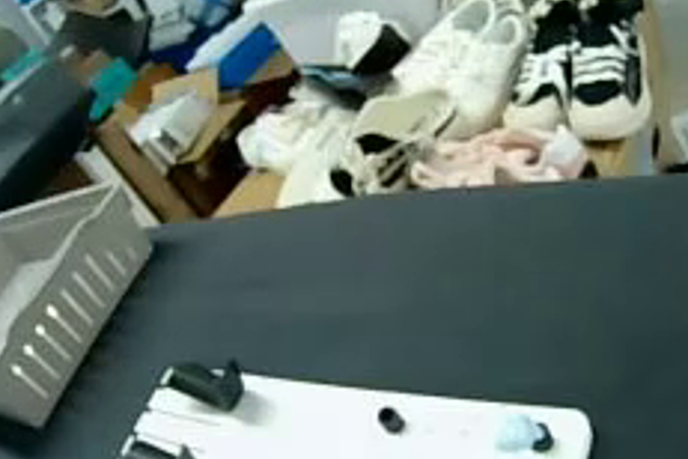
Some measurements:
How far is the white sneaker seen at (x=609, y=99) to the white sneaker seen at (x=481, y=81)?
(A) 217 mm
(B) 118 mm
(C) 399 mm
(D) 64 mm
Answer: (A)
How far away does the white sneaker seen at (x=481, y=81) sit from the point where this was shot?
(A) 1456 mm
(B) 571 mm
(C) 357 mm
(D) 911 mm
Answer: (D)
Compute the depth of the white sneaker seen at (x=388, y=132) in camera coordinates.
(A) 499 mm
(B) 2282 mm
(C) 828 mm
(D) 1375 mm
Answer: (C)
